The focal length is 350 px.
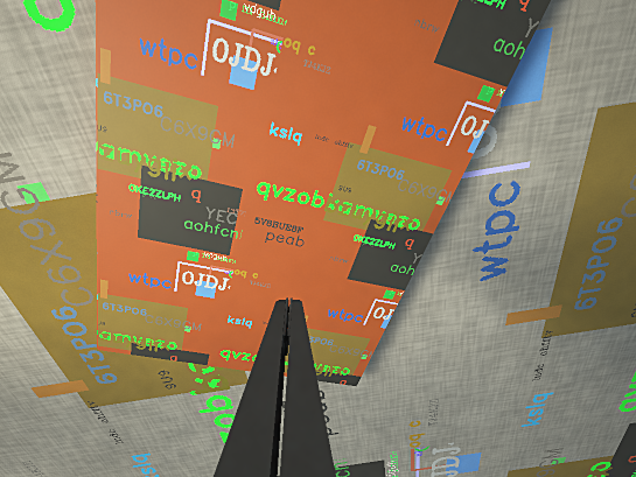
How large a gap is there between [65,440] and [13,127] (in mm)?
240

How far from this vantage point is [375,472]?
12.75 inches

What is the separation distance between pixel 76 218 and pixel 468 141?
7.91 inches

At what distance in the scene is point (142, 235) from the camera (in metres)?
0.177

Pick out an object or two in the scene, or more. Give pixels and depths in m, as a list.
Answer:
- book [287,144]: 0.162 m

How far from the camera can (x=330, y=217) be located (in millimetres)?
182

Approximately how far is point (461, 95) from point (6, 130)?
207mm

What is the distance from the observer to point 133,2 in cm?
13.2

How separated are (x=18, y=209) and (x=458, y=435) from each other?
0.355 m

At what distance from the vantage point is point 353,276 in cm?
20.1

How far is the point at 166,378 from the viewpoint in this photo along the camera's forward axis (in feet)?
0.799

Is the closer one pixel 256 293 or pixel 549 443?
pixel 256 293

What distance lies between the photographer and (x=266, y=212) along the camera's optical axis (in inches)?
6.97

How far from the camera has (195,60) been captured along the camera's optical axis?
14.3 centimetres

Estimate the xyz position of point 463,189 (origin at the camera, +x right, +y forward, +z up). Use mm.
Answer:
(79, 196, 26)

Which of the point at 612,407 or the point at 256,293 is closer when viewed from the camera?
the point at 256,293

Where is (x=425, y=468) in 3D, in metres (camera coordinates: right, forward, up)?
(0.099, 0.327, -0.213)
